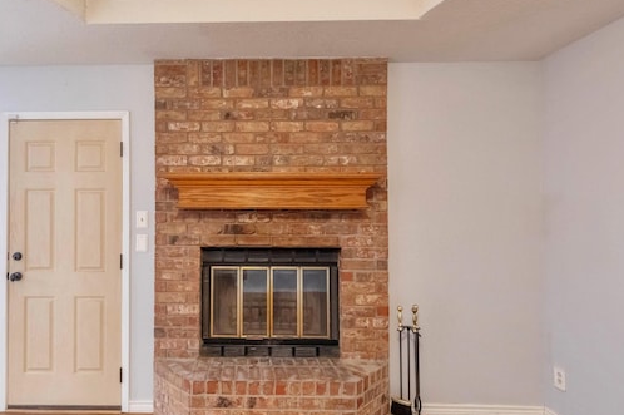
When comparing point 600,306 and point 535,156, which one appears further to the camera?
point 535,156

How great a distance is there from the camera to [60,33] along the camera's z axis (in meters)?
2.13

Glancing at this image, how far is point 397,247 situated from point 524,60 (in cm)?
149

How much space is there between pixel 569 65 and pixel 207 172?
231 centimetres

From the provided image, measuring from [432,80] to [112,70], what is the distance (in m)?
2.17

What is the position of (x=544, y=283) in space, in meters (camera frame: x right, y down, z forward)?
(1.50, 0.50, 2.68)

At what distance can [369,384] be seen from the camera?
231cm

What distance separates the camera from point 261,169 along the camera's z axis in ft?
8.38

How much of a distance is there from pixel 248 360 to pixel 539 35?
259 centimetres

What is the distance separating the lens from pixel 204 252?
2.57 metres

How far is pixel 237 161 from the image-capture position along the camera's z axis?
2.55 m

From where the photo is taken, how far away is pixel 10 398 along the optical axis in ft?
7.96

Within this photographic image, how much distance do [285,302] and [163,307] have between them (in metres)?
0.80

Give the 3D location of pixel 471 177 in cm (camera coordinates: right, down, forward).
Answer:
(104, -20, 270)

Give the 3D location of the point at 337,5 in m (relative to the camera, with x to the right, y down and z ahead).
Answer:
(0.13, -1.07, 2.13)

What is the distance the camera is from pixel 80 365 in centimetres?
248

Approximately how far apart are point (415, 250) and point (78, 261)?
7.43 ft

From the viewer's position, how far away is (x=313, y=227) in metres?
2.58

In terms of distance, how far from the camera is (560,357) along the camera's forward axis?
2540 mm
